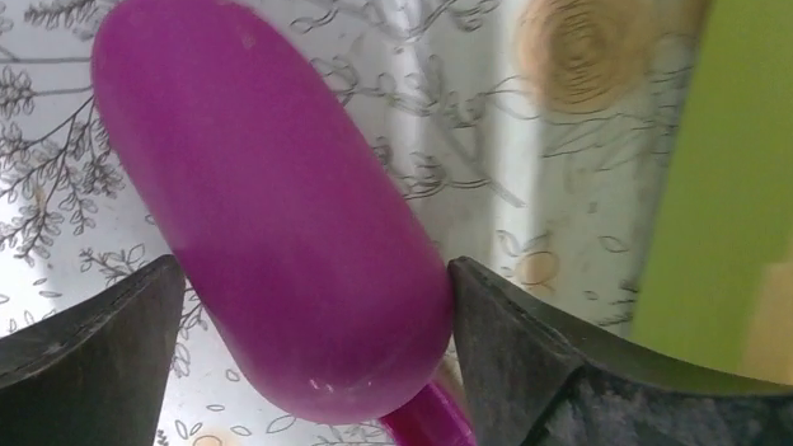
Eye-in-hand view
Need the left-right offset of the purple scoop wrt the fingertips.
In the left-right direction, the purple scoop is displaced from the claw by 0.5 cm left.

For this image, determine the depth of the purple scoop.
Measured from the camera, the purple scoop is 11.9 cm away.

